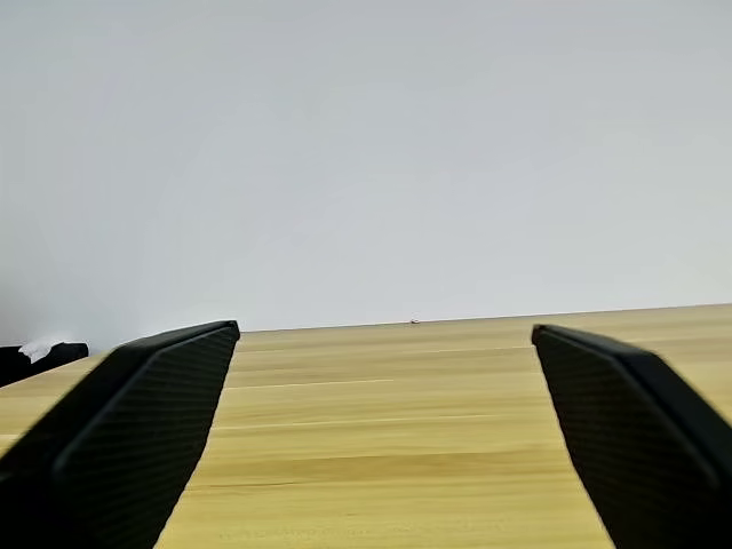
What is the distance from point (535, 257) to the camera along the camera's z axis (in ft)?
2.21

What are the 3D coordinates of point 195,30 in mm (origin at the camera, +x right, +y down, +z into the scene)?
(-305, -462, 600)

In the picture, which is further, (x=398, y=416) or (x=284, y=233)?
(x=284, y=233)

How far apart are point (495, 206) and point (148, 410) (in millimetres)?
689

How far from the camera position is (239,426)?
0.37 meters

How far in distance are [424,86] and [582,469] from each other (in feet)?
2.26

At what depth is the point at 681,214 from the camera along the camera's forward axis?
637 millimetres

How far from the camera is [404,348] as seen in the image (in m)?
0.59

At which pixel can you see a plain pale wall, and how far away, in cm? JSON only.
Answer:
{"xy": [366, 148], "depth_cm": 64.9}

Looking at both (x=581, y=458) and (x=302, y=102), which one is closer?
(x=581, y=458)

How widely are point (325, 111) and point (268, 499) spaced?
61.6 cm

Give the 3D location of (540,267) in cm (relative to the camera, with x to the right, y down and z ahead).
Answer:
(33.1, -5.7, 67.7)

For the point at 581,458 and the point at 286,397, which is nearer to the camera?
the point at 581,458

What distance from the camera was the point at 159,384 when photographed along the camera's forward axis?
2.59 inches

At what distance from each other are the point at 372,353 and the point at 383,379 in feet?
0.34

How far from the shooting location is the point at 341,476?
287mm

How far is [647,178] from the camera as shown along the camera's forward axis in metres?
0.63

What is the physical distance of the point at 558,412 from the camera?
3.37 inches
